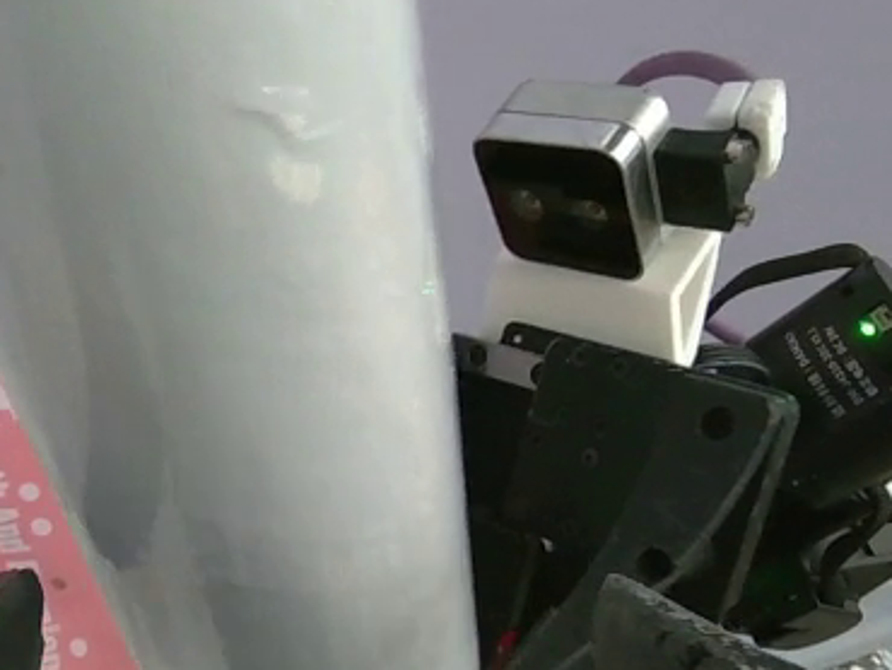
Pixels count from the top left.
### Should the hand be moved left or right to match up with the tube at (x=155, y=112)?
left

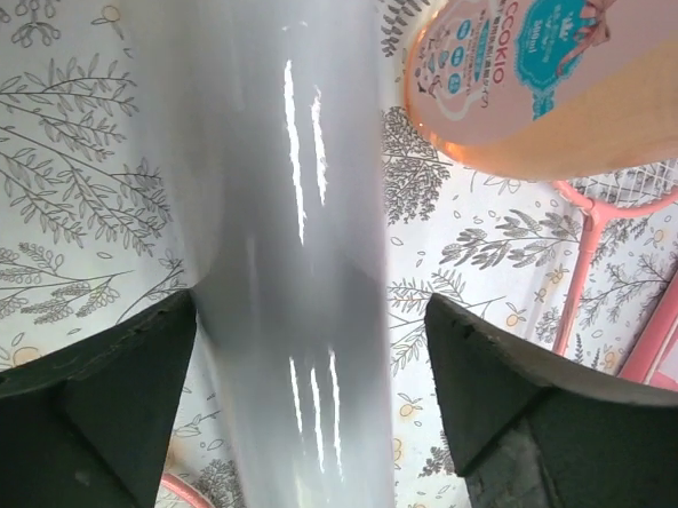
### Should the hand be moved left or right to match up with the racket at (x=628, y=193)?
right

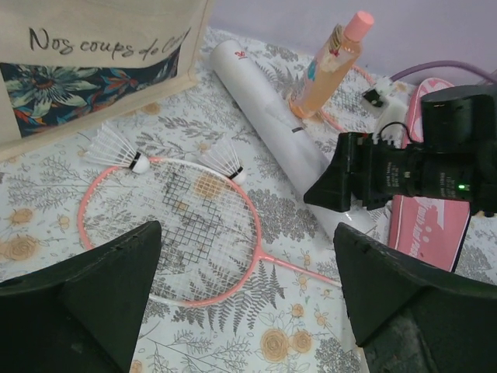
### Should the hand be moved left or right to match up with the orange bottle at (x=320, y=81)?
right

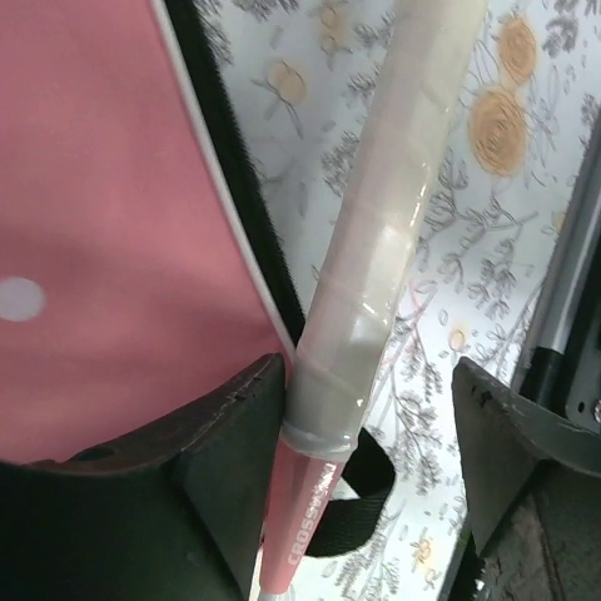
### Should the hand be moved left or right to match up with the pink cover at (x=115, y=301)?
left

